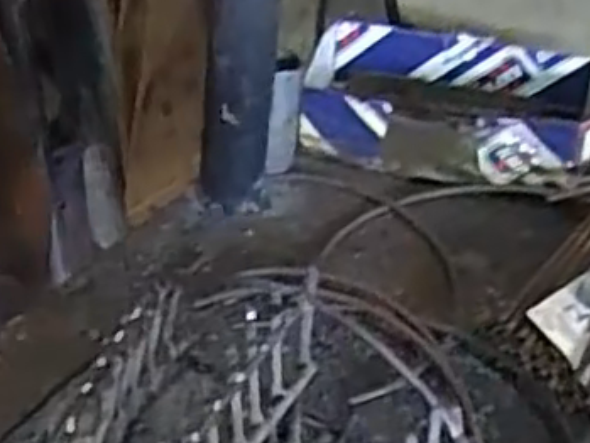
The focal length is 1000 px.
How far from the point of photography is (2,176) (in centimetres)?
119.7

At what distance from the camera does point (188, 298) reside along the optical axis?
0.68m

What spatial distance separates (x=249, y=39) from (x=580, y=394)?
30.5cm

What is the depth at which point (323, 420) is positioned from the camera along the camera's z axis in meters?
0.60

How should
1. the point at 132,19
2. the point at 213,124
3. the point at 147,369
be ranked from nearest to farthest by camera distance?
1. the point at 147,369
2. the point at 213,124
3. the point at 132,19

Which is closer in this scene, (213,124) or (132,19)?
(213,124)

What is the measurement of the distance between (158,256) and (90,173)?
89.5cm

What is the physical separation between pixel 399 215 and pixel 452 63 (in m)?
0.18

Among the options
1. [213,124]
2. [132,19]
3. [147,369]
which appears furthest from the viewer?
[132,19]

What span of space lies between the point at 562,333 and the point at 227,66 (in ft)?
0.91

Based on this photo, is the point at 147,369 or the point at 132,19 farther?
the point at 132,19

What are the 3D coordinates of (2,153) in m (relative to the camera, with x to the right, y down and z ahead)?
(-0.347, -0.081, 1.166)

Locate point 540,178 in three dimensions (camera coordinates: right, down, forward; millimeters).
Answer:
(185, -34, 776)

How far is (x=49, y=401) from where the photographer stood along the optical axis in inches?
22.91

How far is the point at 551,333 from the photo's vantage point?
2.095ft

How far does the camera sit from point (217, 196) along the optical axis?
2.486 feet

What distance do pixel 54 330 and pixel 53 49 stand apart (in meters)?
0.93

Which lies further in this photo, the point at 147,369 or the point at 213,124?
the point at 213,124

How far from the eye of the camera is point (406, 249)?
29.32 inches

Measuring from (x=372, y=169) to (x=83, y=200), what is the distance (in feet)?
2.86

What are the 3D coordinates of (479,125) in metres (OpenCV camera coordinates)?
(0.139, -0.073, 0.771)

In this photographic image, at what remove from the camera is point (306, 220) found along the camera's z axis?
76.2 cm

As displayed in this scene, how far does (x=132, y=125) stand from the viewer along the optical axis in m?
1.49
